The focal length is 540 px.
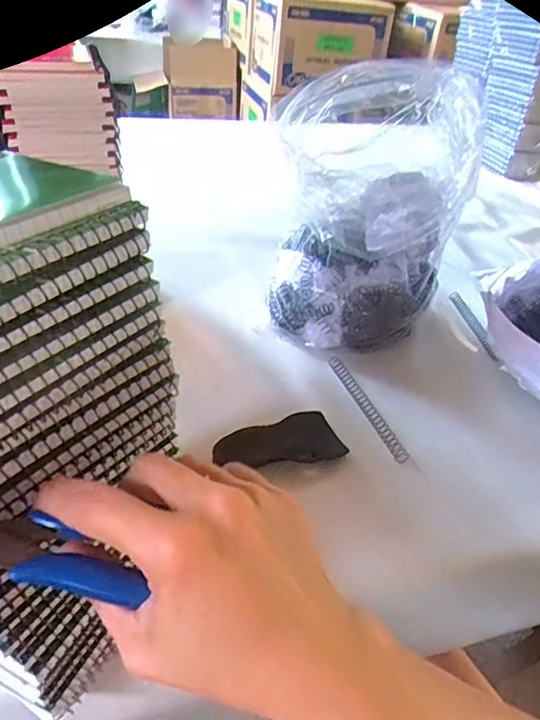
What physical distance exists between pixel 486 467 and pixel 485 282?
0.280m

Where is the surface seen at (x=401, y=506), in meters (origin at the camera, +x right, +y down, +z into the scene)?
(0.115, 0.129, 0.473)

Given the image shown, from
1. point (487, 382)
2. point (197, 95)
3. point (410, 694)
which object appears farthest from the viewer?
point (197, 95)

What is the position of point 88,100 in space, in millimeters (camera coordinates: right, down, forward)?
(-153, -219, 455)

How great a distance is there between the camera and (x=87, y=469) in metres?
0.254

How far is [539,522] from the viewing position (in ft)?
1.571

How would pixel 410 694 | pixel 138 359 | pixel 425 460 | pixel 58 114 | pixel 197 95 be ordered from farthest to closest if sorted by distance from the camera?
pixel 197 95 > pixel 425 460 > pixel 58 114 > pixel 138 359 > pixel 410 694

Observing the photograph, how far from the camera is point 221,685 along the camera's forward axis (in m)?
0.189

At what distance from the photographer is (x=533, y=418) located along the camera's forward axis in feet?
1.770

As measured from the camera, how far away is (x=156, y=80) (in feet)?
6.720

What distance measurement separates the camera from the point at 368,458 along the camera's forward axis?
501mm

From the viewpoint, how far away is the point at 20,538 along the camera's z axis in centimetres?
20.3

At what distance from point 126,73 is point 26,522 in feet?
7.532

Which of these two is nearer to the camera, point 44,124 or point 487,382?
point 44,124

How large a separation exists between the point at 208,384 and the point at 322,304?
15.1 centimetres

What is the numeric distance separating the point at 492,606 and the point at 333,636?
31.4 centimetres

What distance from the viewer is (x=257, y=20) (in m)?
1.765

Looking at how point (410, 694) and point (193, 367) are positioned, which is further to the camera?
point (193, 367)

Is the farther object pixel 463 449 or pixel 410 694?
pixel 463 449

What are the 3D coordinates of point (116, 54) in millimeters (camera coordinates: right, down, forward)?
(-592, -1176, 2081)

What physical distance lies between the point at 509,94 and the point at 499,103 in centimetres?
4.3

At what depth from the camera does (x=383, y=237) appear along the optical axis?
0.556 m

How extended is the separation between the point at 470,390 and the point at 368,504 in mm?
187
